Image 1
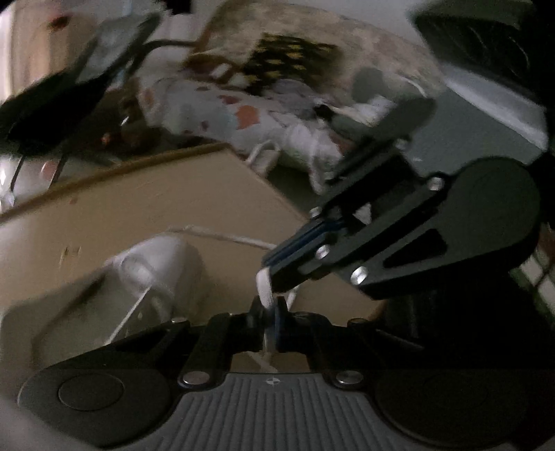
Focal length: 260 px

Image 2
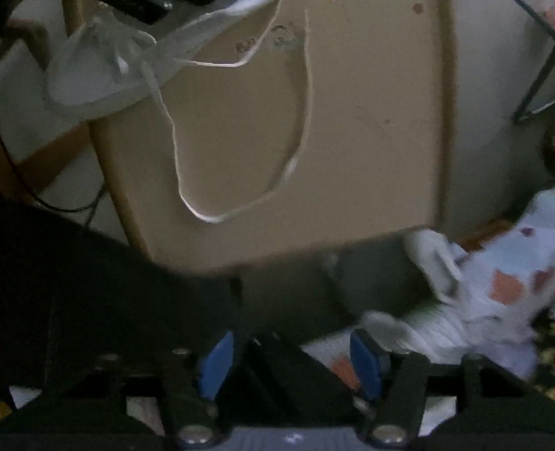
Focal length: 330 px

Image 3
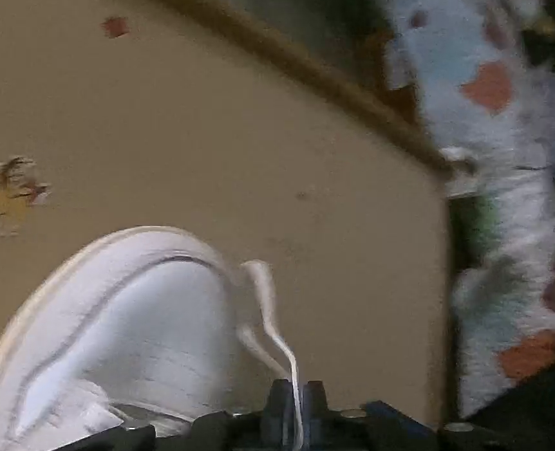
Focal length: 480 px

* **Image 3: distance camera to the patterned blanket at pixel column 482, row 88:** 0.704 m
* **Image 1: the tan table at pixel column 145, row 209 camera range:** 0.313 m
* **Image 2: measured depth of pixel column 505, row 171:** 0.960 m
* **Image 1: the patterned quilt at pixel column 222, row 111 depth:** 0.834 m
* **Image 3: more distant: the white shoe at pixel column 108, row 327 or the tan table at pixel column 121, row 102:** the tan table
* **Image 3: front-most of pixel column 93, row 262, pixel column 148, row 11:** pixel column 93, row 262
